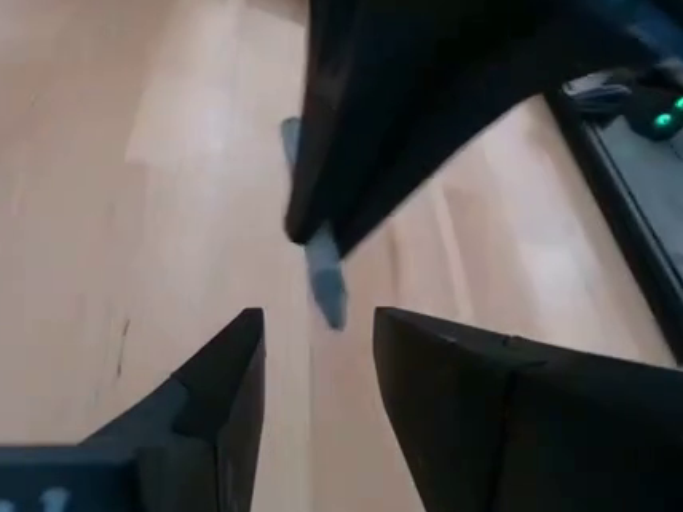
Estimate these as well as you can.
Answer this for the image: the point at (316,434) closer to the camera than the point at (447,117)? (yes/no)
No
Work out how far the point at (34,279) is from the camera's viewpoint.
18.2 centimeters
the camera and the point at (364,209) more than 20 centimeters apart? (yes/no)
No
What depth does the camera see the point at (401,273) at?
27.5 centimeters
